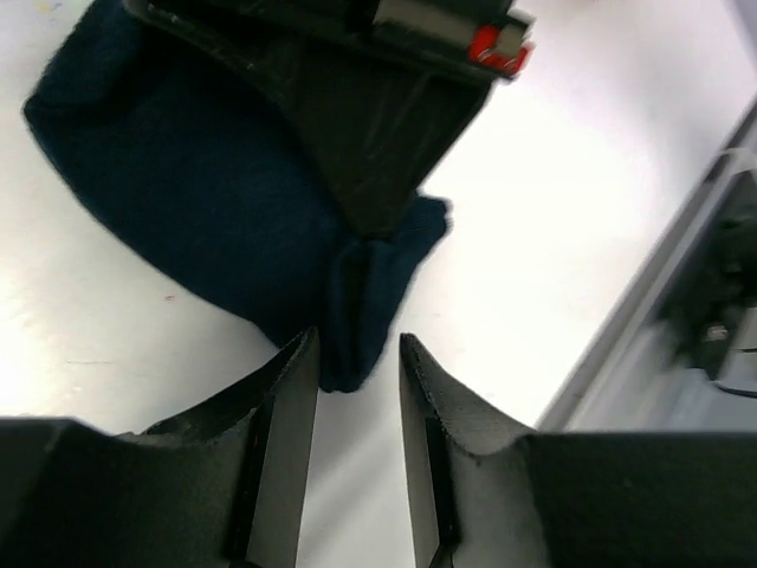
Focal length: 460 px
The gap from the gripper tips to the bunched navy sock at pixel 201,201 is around 7.5 centimeters.
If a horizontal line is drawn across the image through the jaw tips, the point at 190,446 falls below it.
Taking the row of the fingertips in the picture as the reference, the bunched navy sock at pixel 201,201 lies above it.
